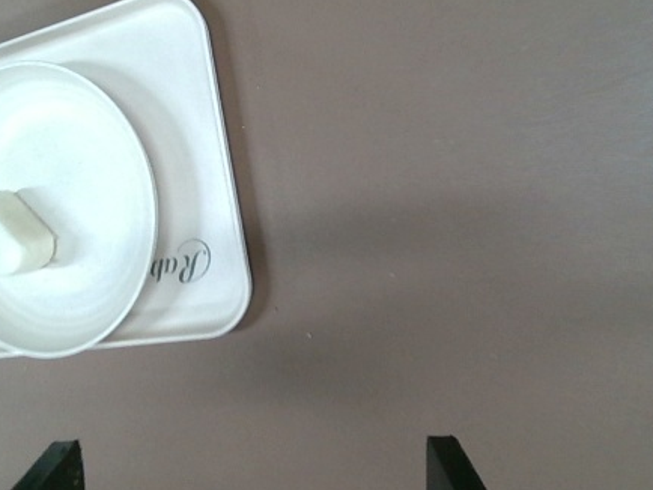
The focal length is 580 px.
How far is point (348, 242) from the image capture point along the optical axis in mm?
349

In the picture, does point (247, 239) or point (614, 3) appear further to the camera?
point (247, 239)

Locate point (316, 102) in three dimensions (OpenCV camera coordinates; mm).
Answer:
(-6, -85, 345)

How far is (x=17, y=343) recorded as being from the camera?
1.372 ft

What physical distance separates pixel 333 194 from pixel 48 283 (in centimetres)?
22.5

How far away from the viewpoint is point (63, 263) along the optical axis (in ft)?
1.345

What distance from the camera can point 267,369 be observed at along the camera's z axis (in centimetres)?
37.3

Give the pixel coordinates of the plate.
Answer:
(97, 152)

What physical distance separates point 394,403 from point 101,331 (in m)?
0.202

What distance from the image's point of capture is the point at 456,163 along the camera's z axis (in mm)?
326

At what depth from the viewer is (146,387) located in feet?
1.318

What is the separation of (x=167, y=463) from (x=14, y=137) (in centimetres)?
26.0

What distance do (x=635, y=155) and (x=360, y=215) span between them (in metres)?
0.146

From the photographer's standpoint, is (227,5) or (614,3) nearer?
(614,3)

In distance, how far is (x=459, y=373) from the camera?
13.30 inches

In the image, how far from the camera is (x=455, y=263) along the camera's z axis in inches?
13.06

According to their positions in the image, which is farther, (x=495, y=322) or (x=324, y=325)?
(x=324, y=325)

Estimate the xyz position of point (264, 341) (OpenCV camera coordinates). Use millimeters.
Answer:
(-40, 62, 372)
